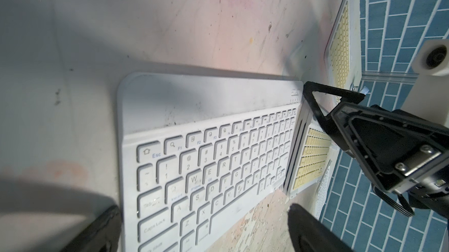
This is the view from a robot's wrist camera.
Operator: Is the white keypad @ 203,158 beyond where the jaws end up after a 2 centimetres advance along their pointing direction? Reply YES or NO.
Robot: YES
